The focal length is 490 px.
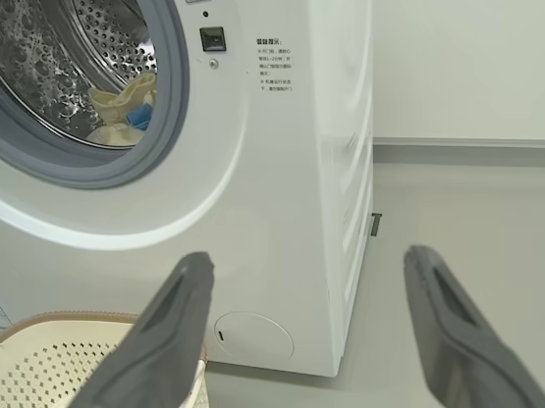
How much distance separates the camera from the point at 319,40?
41.9 centimetres

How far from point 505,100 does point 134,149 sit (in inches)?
32.85

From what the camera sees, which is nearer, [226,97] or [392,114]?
[226,97]

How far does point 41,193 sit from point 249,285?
28.5 centimetres

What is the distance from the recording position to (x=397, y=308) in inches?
30.71

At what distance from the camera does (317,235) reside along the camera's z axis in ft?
1.694

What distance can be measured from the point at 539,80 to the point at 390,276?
0.546 metres

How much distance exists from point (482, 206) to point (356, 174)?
0.435 meters

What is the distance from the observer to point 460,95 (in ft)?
3.436

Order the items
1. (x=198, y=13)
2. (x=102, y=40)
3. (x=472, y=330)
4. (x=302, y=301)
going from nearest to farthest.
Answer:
(x=472, y=330), (x=198, y=13), (x=302, y=301), (x=102, y=40)

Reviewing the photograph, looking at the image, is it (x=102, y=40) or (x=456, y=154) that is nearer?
(x=102, y=40)

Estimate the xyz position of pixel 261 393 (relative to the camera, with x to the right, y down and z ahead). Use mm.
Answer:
(-14, 266, 682)

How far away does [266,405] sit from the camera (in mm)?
665

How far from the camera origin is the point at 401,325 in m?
0.750

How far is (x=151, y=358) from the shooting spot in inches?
3.17

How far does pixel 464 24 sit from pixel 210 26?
0.721m

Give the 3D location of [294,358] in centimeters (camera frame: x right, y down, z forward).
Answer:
(2.9, 20.7, 64.8)

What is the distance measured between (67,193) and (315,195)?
0.322 metres

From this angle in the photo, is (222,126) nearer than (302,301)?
Yes

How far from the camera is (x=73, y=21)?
2.584 ft

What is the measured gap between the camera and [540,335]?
27.41 inches

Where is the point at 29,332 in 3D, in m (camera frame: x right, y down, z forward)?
(-0.314, 0.169, 0.655)

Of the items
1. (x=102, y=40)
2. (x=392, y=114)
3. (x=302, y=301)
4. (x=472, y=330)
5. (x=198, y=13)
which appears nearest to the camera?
(x=472, y=330)
